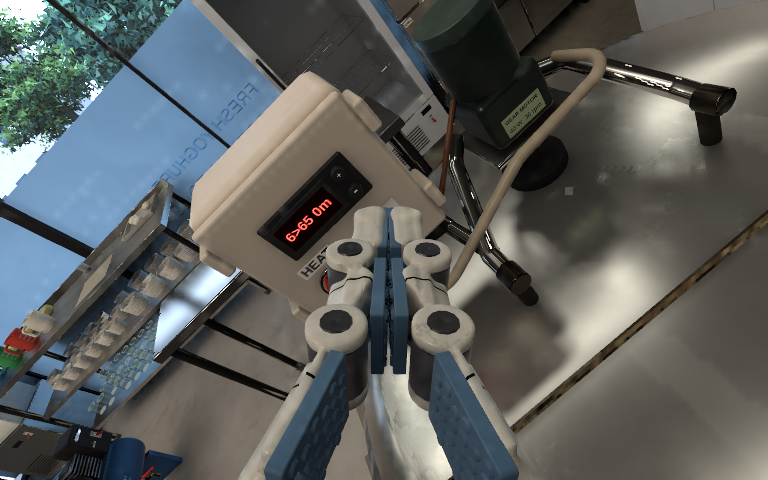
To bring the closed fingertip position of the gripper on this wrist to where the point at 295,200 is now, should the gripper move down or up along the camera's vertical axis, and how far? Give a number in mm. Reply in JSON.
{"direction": "up", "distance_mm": 34}

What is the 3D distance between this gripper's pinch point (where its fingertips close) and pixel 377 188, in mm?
181

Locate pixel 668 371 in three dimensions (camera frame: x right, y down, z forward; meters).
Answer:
(0.200, 0.092, 0.279)

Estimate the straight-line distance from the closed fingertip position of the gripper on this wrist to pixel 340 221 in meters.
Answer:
0.183

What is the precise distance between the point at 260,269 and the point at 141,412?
11.218 feet

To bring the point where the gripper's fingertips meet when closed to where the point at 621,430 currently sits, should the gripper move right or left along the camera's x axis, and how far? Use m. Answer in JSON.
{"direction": "right", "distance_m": 0.164}

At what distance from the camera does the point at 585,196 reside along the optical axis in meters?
0.399

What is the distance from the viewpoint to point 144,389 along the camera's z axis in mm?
3160

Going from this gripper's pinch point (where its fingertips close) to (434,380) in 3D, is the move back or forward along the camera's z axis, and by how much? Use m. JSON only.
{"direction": "back", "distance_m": 0.051}

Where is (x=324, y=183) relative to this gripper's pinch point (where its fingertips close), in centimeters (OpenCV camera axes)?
(-4.5, -4.7, 15.1)

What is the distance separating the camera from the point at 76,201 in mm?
2683

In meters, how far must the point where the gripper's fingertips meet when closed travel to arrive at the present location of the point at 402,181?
0.188

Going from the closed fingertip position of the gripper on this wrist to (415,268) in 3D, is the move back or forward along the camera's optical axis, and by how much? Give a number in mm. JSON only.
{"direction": "back", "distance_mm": 26}

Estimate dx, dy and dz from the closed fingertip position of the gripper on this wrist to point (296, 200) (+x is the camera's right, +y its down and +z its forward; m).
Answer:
(-0.066, -0.035, 0.151)

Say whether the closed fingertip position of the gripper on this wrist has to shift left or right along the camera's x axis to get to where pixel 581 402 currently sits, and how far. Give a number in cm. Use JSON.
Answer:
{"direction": "right", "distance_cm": 14.9}

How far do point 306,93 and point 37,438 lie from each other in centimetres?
388.7

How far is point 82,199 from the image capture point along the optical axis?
2.690 m

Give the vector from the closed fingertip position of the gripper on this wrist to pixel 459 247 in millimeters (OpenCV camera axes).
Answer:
(87, 3, 326)

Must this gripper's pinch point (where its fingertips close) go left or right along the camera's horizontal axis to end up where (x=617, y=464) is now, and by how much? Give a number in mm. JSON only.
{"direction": "right", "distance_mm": 157}

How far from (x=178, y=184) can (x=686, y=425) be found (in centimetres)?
314.1
